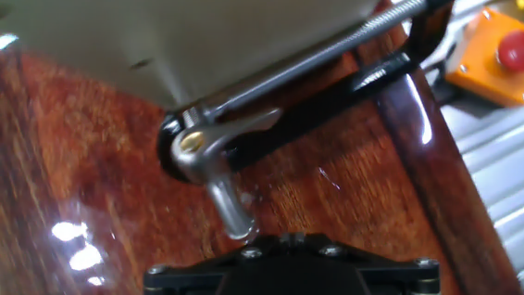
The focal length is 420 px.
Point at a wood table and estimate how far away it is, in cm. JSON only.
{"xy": [83, 137], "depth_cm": 44.1}
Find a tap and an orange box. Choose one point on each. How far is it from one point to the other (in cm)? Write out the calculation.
Tap: at (215, 167), depth ~ 26.8 cm
Orange box: at (501, 58), depth ~ 38.2 cm
Gap across the image ~ 25.3 cm
Depth gap = 38.2 - 26.8 = 11.4 cm
Straight-line distance = sqrt(gap across the image**2 + depth gap**2) = sqrt(25.3**2 + 11.4**2) = 27.7 cm
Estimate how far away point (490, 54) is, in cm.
39.8
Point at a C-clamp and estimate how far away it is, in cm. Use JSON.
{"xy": [371, 70], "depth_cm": 41.4}
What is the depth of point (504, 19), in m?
0.403
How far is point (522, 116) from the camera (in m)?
0.461
